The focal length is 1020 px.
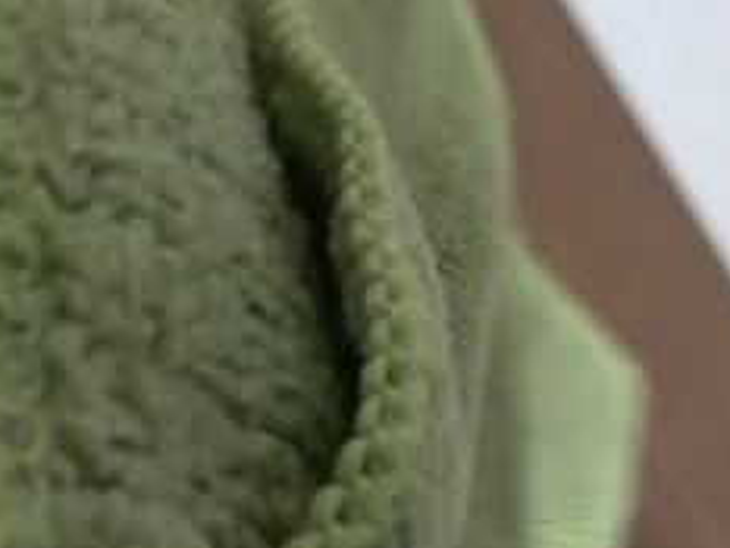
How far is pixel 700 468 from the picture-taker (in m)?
0.253

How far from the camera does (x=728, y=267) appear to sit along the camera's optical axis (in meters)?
0.276

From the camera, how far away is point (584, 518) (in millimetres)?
203

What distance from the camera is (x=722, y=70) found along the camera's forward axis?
0.260 m

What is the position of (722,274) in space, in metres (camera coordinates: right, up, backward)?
(0.091, -0.001, -0.273)

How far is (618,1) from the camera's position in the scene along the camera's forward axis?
0.252 meters

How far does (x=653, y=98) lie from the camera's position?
259 millimetres

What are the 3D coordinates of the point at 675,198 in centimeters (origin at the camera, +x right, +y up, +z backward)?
(7.6, 1.8, -26.2)

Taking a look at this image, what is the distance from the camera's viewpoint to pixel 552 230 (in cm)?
22.7

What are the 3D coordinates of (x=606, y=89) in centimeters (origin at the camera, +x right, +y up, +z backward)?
(5.6, 4.3, -24.9)

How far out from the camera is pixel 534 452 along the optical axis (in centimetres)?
18.8

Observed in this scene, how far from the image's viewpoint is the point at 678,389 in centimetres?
25.2
